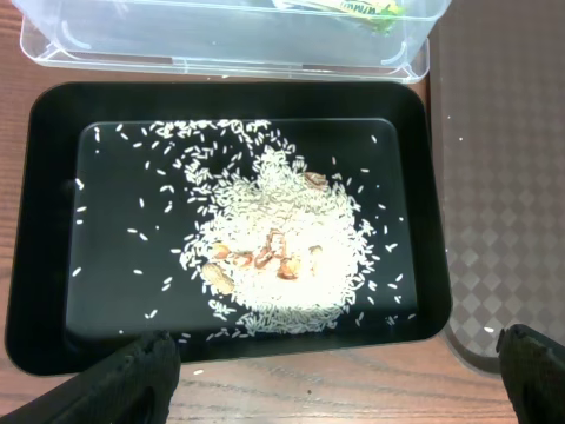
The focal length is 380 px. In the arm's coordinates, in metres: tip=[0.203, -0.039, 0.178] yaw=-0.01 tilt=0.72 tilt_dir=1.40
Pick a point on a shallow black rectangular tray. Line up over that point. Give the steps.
Shallow black rectangular tray: pixel (68, 312)
Going straight down, the gripper lands at: (295, 324)
Error right in the picture: about -0.155 m
Error up in the picture: about 0.006 m
Picture right, in the arm's axes = (cos(yaw), sin(yaw)) = (cos(-0.01), sin(-0.01)) = (1.000, -0.010)
Picture up, in the arm's axes = (-sin(yaw), cos(yaw)) = (0.010, 1.000)
Move = error right * picture right + error up * picture up = -0.155 * (1.000, -0.010) + 0.006 * (0.010, 1.000) = (-0.155, 0.008) m
Target = tip + move = (0.203, -0.039) + (-0.155, 0.008) = (0.048, -0.031) m
Length of the move = sqrt((-0.155)^2 + 0.008^2) = 0.155 m
Lined up already (within 0.02 m)? 0.155 >= 0.02, so no
